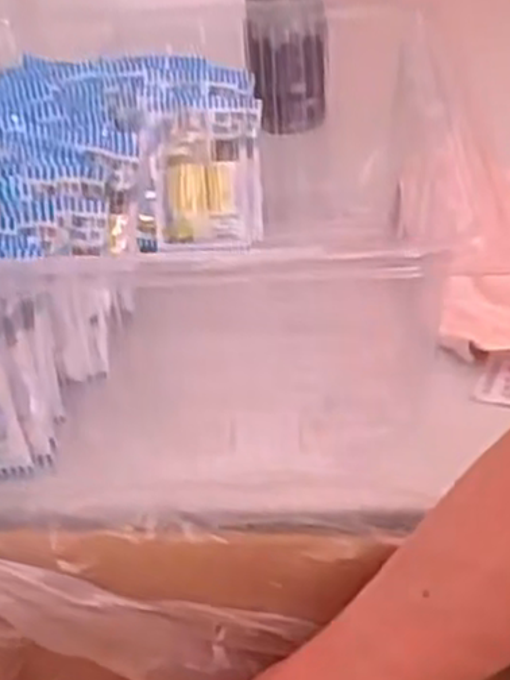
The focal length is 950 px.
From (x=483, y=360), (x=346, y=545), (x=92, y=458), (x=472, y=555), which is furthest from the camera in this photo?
(x=483, y=360)

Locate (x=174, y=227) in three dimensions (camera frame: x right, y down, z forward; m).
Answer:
(-0.056, -0.075, 0.689)

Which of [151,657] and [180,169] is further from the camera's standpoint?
[180,169]

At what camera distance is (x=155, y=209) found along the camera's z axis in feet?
2.24

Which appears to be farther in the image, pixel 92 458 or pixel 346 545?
pixel 92 458

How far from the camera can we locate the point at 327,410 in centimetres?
50.2

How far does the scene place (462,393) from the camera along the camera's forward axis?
52.4cm

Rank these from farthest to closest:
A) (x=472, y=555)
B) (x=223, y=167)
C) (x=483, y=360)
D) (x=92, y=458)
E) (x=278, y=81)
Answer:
1. (x=278, y=81)
2. (x=223, y=167)
3. (x=483, y=360)
4. (x=92, y=458)
5. (x=472, y=555)

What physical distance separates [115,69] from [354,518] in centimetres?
42.2

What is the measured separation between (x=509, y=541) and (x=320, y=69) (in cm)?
61.3

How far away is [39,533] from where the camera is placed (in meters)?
0.41

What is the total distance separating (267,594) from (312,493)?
5.9cm

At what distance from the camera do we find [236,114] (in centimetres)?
69.8

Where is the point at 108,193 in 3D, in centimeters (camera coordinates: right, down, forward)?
(-8.8, -8.5, 59.6)

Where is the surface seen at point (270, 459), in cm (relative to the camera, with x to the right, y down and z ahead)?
(0.8, 6.0, 47.4)

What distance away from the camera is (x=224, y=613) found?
1.349ft

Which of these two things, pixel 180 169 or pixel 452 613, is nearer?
pixel 452 613

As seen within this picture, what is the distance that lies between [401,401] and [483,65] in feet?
3.55

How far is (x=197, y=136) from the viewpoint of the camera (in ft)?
2.25

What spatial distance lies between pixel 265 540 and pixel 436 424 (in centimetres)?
14.4

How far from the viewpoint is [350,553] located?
39.6 cm

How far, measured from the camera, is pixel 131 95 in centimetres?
70.1

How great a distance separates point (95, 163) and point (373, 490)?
0.908 feet
